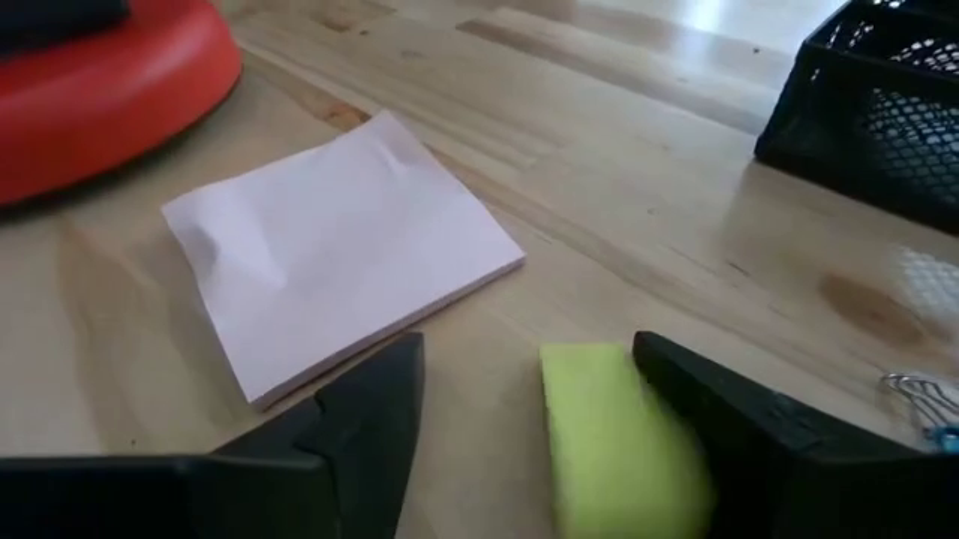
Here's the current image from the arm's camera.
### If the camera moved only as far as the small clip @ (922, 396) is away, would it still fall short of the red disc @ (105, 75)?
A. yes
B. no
A. yes

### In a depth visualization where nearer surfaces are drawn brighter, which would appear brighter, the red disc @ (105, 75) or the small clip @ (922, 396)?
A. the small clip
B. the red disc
A. the small clip

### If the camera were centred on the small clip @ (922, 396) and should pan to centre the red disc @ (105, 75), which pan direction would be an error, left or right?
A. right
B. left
A. right

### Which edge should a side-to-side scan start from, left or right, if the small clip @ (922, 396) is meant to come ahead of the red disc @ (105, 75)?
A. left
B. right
B. right

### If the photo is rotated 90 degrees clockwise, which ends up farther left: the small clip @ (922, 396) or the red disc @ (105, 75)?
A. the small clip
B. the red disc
A. the small clip

